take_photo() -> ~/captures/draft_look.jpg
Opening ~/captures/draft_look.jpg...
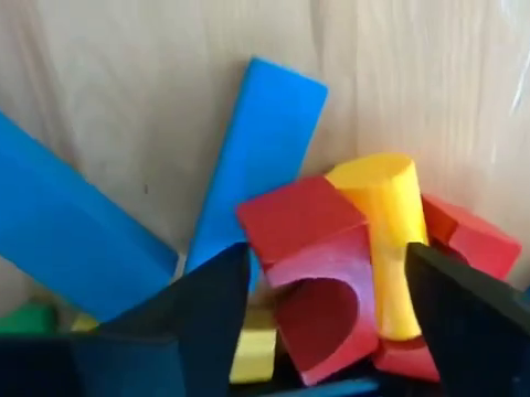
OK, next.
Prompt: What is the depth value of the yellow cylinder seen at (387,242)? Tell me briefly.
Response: I'd estimate 104 mm.

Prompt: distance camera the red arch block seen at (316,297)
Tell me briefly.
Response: Maybe 129 mm.

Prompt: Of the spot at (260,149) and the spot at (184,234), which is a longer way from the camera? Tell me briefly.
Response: Looks like the spot at (184,234).

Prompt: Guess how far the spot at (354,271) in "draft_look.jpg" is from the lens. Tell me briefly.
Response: Depth: 97 mm.

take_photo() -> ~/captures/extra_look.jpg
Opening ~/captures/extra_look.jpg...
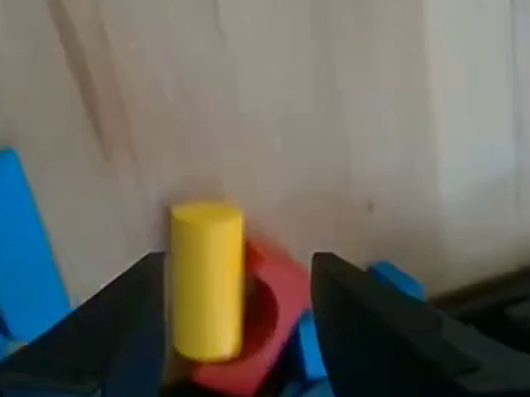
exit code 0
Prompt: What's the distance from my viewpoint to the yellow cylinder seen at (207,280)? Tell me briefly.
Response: 196 mm from the camera.

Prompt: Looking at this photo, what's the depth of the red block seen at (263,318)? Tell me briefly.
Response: The red block seen at (263,318) sits about 215 mm away.

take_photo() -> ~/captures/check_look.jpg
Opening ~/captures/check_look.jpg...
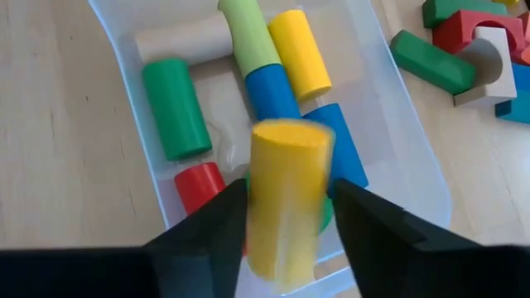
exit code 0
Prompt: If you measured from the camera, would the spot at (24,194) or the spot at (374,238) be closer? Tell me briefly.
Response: Closer: the spot at (374,238)

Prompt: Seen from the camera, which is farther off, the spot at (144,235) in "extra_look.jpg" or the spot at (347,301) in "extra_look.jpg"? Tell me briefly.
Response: The farther one is the spot at (144,235) in "extra_look.jpg".

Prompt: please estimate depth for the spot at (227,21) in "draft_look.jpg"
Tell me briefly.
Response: The depth is 110 mm.

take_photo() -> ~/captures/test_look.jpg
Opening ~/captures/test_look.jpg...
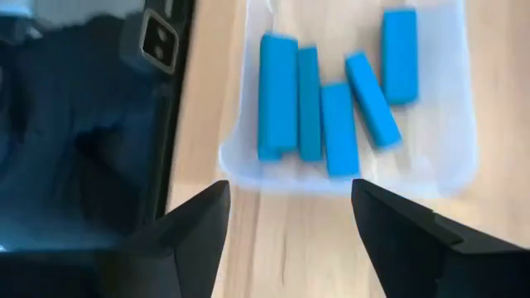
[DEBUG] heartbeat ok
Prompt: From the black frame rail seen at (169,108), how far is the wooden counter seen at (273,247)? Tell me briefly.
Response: Straight line: 169 mm.

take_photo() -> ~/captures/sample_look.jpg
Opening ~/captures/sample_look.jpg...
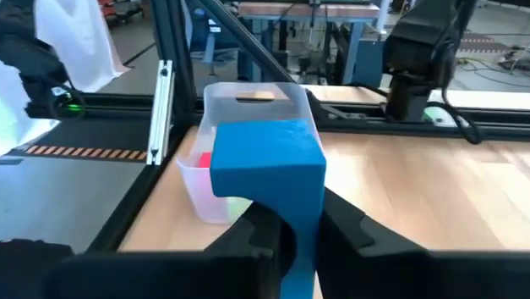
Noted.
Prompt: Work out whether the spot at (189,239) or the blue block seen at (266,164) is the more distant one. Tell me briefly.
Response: The more distant is the spot at (189,239).

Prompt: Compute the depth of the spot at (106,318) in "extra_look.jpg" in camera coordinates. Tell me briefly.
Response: I'd say 69 mm.

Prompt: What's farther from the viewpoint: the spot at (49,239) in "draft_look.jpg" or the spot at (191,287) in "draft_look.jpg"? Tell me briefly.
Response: The spot at (49,239) in "draft_look.jpg" is the more distant one.

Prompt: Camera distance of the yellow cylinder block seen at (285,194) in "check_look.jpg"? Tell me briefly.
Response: Looks like 85 mm.

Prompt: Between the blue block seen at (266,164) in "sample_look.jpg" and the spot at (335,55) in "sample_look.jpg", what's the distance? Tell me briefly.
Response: I get 2471 mm.

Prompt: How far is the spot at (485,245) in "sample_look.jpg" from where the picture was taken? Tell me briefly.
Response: About 268 mm from the camera.

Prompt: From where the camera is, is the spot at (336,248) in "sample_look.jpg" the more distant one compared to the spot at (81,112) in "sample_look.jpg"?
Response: no

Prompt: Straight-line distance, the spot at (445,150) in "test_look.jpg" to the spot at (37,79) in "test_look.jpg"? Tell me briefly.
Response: I get 710 mm.

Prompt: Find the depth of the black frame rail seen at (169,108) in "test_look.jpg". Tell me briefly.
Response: Maybe 272 mm.

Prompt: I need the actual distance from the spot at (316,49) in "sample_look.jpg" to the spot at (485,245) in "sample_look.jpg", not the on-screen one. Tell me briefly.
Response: Straight line: 2700 mm.

